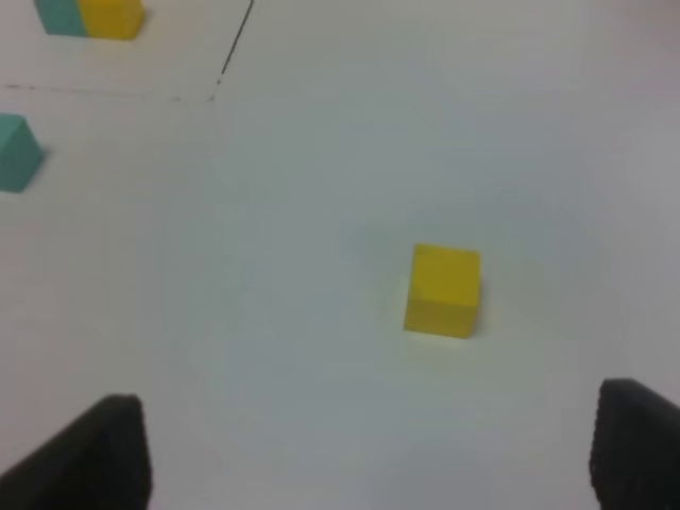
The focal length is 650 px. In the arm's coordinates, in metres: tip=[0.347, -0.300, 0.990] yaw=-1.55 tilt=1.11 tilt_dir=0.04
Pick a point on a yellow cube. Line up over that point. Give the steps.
Yellow cube: pixel (442, 305)
Where the gripper would land: below the picture
Offset right in the picture ~ 0.057 m
Offset up in the picture ~ 0.168 m
Picture right, in the arm's axes = (cos(yaw), sin(yaw)) = (cos(-1.55), sin(-1.55)) = (0.021, -1.000)
Picture up, in the arm's axes = (-sin(yaw), cos(yaw)) = (1.000, 0.021)
Move = offset right * picture right + offset up * picture up = 0.057 * (0.021, -1.000) + 0.168 * (1.000, 0.021) = (0.169, -0.053) m
New position = tip + move = (0.347, -0.300) + (0.169, -0.053) = (0.516, -0.353) m
Length of the move = sqrt(0.169**2 + (-0.053)**2) = 0.177 m
Lined up before moving (within 0.02 m)? 0.177 >= 0.02, so no
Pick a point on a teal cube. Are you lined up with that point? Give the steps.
Teal cube: pixel (19, 151)
Where the gripper would land: below the picture
Offset right in the picture ~ -0.225 m
Offset up in the picture ~ 0.302 m
Picture right, in the arm's axes = (cos(yaw), sin(yaw)) = (cos(-1.55), sin(-1.55)) = (0.021, -1.000)
Picture up, in the arm's axes = (-sin(yaw), cos(yaw)) = (1.000, 0.021)
Move = offset right * picture right + offset up * picture up = -0.225 * (0.021, -1.000) + 0.302 * (1.000, 0.021) = (0.297, 0.231) m
New position = tip + move = (0.347, -0.300) + (0.297, 0.231) = (0.644, -0.069) m
Length of the move = sqrt(0.297**2 + 0.231**2) = 0.376 m
Lined up (within 0.02 m)? 0.376 >= 0.02, so no
